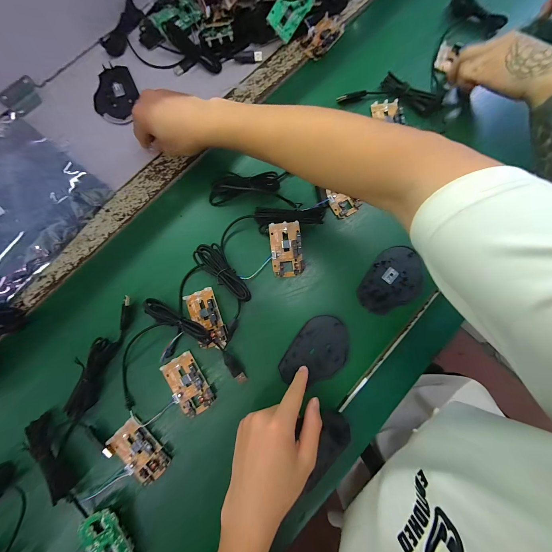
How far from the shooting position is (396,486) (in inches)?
10.48

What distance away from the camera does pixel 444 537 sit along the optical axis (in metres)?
0.208

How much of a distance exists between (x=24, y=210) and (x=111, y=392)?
0.280 metres

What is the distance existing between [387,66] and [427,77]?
7.0 cm

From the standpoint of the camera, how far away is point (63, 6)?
0.540 metres

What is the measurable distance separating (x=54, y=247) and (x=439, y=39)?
2.345ft

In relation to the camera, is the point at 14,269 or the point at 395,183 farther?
the point at 14,269

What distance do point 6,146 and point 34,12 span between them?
0.418 metres

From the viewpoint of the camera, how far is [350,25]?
415mm

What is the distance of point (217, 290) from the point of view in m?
0.347

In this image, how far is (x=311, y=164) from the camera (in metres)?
0.244

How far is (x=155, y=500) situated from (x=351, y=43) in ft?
2.616

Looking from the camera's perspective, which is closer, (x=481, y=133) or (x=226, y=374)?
(x=226, y=374)

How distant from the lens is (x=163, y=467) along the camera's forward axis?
1.002 ft

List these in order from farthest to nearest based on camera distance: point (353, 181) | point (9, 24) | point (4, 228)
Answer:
1. point (9, 24)
2. point (4, 228)
3. point (353, 181)

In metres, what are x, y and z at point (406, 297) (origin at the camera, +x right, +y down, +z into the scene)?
(0.190, 0.032, 0.343)

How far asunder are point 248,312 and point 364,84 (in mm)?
439

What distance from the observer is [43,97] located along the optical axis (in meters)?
0.398

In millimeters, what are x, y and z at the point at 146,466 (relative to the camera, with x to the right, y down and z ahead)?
(-169, 248, 308)

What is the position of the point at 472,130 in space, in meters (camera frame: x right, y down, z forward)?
(0.342, -0.252, 0.410)

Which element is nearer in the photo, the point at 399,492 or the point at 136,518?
the point at 399,492

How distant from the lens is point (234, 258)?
35.5 centimetres

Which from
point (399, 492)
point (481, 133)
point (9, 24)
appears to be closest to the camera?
point (399, 492)
